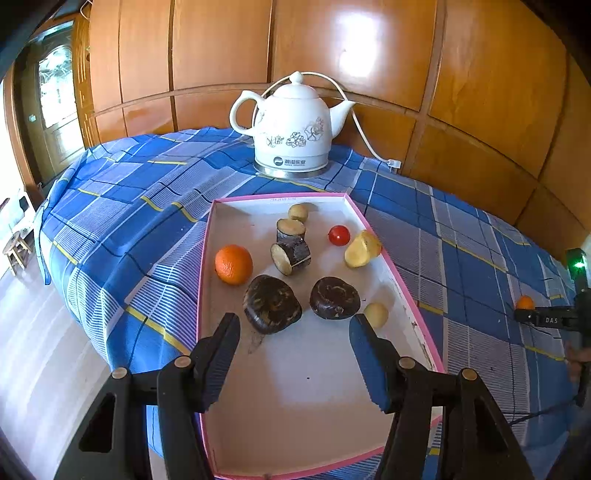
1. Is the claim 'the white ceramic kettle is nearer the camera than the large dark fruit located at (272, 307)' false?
Yes
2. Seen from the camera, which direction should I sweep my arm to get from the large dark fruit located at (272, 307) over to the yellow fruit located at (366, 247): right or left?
Right
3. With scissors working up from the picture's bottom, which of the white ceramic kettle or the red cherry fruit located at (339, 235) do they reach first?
The red cherry fruit
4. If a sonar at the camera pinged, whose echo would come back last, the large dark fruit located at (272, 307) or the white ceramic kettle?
The white ceramic kettle
